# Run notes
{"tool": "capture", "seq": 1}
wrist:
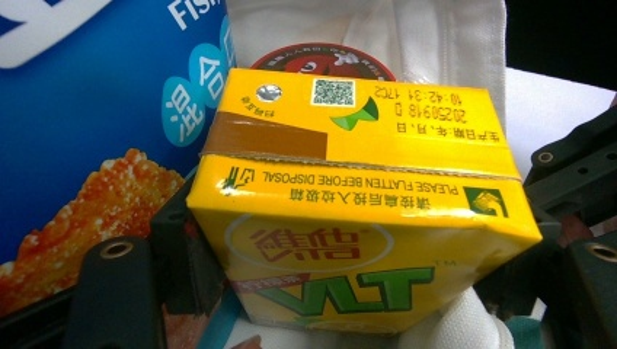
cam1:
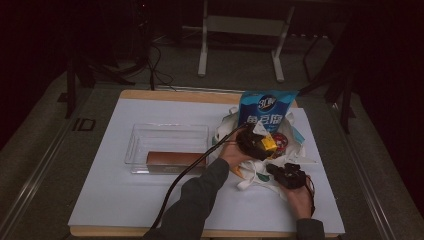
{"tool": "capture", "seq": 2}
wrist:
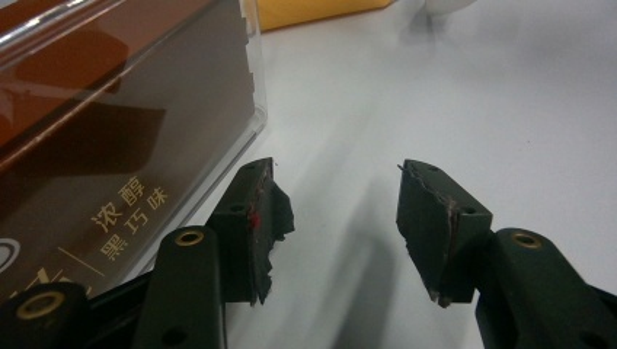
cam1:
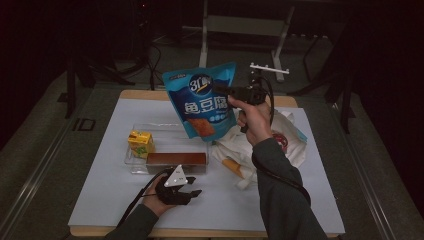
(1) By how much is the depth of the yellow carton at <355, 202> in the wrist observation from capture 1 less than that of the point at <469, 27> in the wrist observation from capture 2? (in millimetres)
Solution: 133
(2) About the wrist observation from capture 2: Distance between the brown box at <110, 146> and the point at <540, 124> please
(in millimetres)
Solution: 179
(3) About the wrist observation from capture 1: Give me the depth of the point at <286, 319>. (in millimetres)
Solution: 121
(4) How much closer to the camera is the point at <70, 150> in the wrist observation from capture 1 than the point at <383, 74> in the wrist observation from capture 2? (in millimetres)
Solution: 117
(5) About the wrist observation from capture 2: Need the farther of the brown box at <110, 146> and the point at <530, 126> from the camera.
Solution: point at <530, 126>
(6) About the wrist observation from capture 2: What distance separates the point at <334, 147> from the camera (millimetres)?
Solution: 141
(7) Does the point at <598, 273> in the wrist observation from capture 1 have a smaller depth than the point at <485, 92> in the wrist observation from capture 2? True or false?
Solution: True
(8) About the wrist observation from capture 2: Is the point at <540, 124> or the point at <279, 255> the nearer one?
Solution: point at <279, 255>
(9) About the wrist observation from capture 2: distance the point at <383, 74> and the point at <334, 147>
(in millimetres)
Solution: 58
